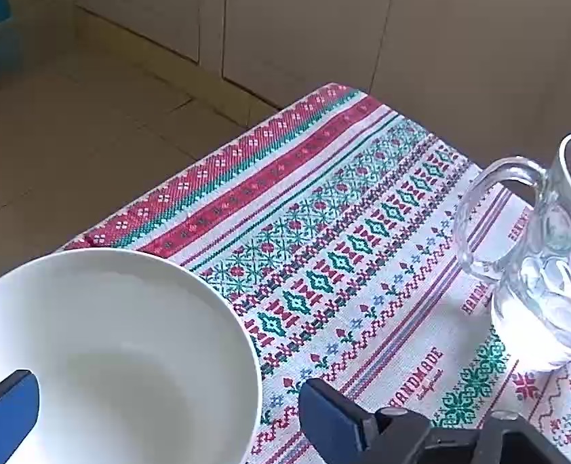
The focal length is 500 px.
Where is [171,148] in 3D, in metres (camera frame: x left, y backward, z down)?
(0.265, -1.166, -0.198)

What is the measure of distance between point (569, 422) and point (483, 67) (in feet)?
2.206

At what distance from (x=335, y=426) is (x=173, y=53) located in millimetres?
1282

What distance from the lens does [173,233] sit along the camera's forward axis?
10.38 inches

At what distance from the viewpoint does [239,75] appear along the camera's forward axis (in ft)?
3.783

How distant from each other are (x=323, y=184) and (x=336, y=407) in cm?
20.1

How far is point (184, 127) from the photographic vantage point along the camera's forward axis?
1.218 meters

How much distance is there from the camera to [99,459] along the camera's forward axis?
0.486 ft

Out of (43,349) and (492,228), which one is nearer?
(43,349)

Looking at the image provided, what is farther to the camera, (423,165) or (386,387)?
(423,165)

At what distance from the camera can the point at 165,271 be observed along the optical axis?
0.165 metres

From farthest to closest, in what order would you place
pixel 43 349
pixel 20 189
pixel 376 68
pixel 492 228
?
pixel 20 189
pixel 376 68
pixel 492 228
pixel 43 349

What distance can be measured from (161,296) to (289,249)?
0.357 feet

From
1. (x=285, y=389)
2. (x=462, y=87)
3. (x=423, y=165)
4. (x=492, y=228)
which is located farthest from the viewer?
(x=462, y=87)

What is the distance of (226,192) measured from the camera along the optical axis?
0.947 feet

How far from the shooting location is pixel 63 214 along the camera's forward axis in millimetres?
998

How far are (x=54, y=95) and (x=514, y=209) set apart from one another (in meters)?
1.276

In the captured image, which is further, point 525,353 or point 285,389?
point 525,353

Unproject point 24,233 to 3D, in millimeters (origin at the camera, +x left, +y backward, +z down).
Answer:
(535, -949, -1)

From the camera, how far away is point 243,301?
0.240m

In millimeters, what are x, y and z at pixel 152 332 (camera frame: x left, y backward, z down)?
(44, -164, 34)

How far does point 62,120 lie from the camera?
1195mm
